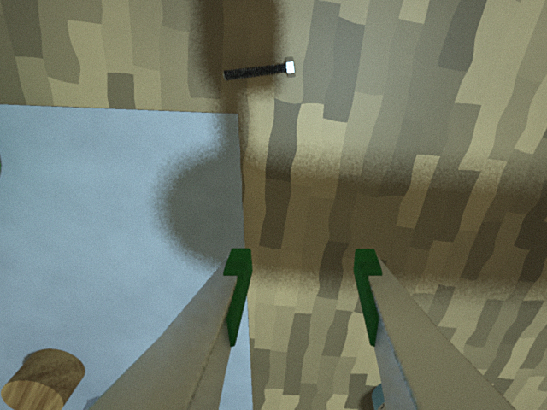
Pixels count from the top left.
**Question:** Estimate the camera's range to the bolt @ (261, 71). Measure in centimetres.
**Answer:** Roughly 15 cm.

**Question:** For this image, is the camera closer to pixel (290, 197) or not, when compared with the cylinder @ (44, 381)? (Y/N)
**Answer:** Y

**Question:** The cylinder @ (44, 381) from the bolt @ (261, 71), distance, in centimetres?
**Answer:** Best guess: 24 cm.

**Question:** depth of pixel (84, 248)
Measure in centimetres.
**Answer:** Roughly 20 cm.

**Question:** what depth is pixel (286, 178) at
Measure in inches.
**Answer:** It's about 7 in away.

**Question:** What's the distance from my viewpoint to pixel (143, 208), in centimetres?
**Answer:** Close to 19 cm.

